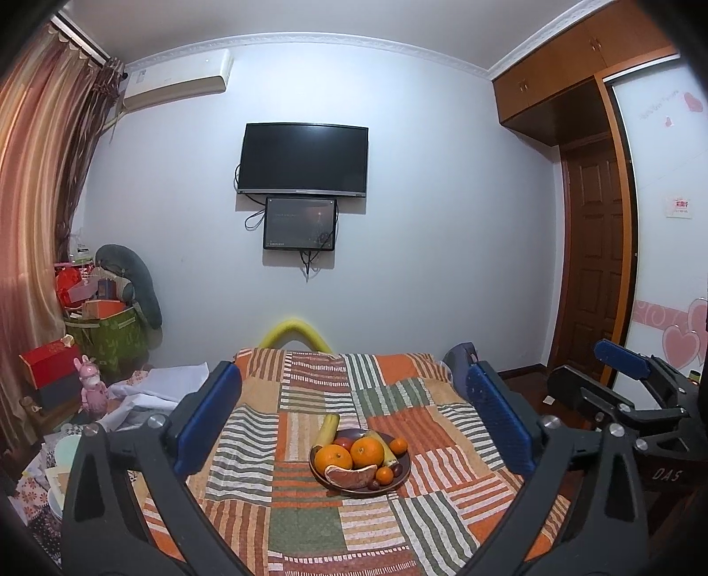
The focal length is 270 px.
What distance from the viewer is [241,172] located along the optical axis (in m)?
1.323

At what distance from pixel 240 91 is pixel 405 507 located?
6.722 feet

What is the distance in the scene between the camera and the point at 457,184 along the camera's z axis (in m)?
1.618

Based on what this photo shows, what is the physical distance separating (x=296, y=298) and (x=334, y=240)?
399mm

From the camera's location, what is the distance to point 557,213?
5.894 feet

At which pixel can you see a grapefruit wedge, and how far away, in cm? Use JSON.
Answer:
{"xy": [350, 474], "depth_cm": 36.0}

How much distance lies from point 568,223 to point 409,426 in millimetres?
2138

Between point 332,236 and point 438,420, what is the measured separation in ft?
3.600

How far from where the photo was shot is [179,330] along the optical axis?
4.724 ft

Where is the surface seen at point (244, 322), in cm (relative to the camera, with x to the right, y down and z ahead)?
(-65.4, 21.8, 151.2)

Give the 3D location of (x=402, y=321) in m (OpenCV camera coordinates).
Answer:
(0.293, 0.224, 1.677)

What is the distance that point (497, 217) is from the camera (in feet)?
5.576

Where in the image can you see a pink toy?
(90,390)

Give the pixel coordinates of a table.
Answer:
[309,523]

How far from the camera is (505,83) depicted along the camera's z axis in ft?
4.580

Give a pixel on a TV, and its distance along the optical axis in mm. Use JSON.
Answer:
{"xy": [303, 160], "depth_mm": 1375}

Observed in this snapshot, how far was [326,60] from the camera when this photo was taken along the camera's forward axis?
4.451 feet

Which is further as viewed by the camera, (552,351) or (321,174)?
(552,351)

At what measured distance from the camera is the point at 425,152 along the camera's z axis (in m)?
1.556

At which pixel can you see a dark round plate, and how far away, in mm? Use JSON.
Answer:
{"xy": [400, 481], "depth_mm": 378}

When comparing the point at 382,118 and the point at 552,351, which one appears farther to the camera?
the point at 552,351

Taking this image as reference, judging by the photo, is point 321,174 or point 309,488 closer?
point 309,488

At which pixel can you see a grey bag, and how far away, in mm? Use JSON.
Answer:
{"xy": [457, 354], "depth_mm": 1592}
